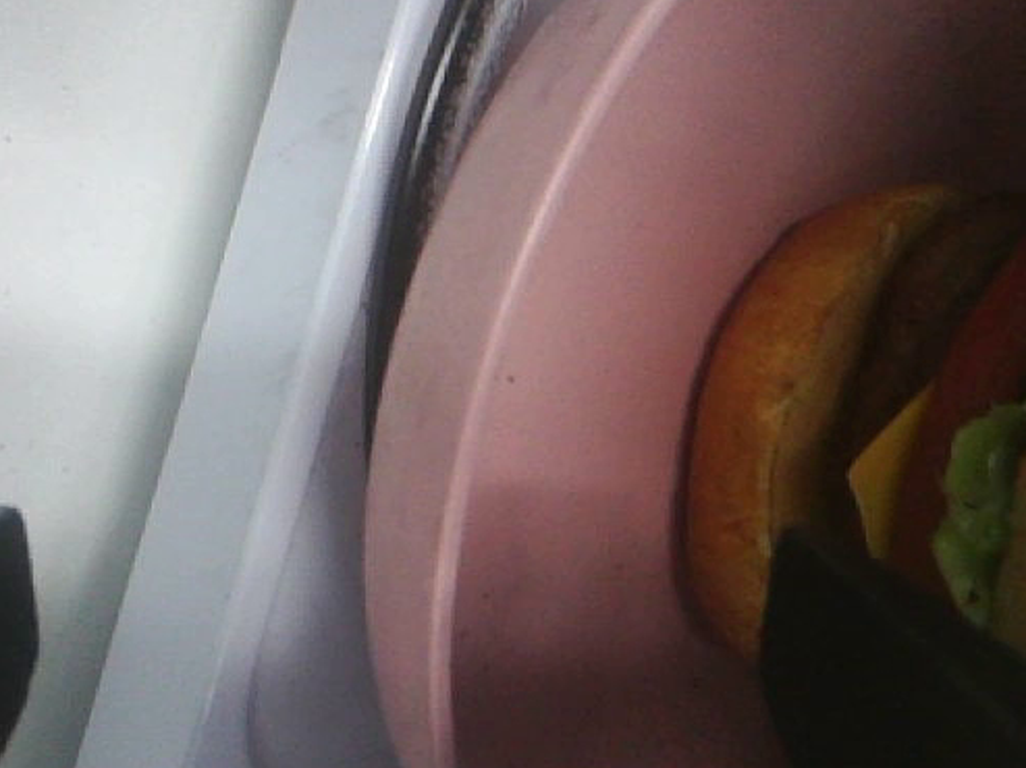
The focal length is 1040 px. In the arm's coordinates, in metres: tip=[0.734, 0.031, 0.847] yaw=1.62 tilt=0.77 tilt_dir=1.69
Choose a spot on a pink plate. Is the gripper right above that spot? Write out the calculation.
Pink plate: pixel (599, 297)
Going straight down, the gripper lands at: (74, 400)
Error right in the image ≈ 0.075 m
Error up in the image ≈ 0.013 m
Image right, in the arm's axes = (cos(yaw), sin(yaw)) = (cos(1.62), sin(1.62)) = (-0.049, 0.999)
Image up, in the arm's axes = (-sin(yaw), cos(yaw)) = (-0.999, -0.049)
Move = error right × image right + error up × image up = 0.075 × (-0.049, 0.999) + 0.013 × (-0.999, -0.049) = (-0.017, 0.074) m
Goal = tip + move = (0.734, 0.031) + (-0.017, 0.074) = (0.717, 0.105) m
Distance to move = √((-0.017)² + 0.074²) = 0.076 m
Lined up (within 0.02 m)? 0.076 ≥ 0.02, so no
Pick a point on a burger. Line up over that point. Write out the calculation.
Burger: pixel (921, 391)
Going straight down, the gripper lands at: (74, 400)
Error right in the image ≈ 0.100 m
Error up in the image ≈ 0.003 m
Image right, in the arm's axes = (cos(yaw), sin(yaw)) = (cos(1.62), sin(1.62)) = (-0.049, 0.999)
Image up, in the arm's axes = (-sin(yaw), cos(yaw)) = (-0.999, -0.049)
Move = error right × image right + error up × image up = 0.100 × (-0.049, 0.999) + 0.003 × (-0.999, -0.049) = (-0.008, 0.100) m
Goal = tip + move = (0.734, 0.031) + (-0.008, 0.100) = (0.726, 0.131) m
Distance to move = √((-0.008)² + 0.100²) = 0.100 m
Lined up already (within 0.02 m)? 0.100 ≥ 0.02, so no
